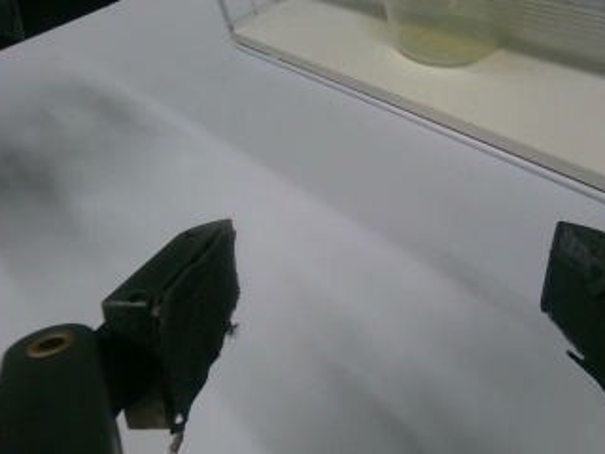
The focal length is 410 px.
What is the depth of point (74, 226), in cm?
23.9
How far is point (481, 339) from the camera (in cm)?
16.8
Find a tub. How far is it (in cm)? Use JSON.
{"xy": [445, 29], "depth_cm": 26.4}
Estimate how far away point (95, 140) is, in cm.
29.2
